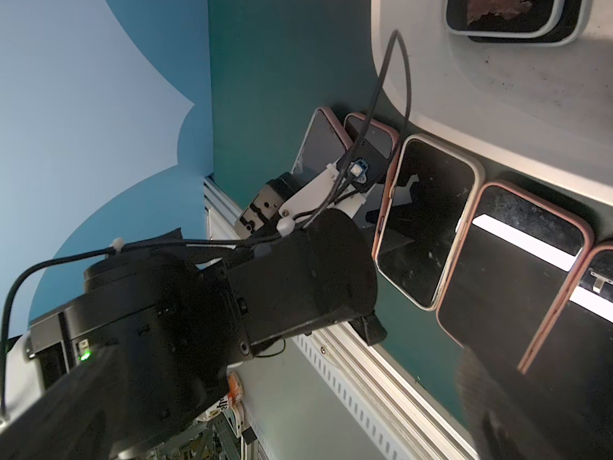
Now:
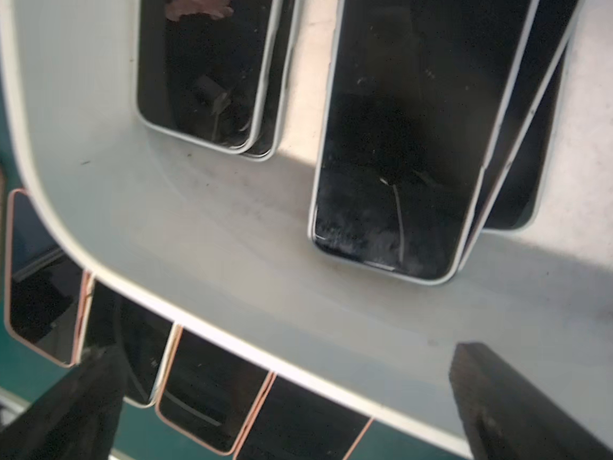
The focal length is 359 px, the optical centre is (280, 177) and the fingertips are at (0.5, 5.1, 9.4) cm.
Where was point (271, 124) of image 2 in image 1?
[576, 4]
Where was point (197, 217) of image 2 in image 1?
[493, 99]
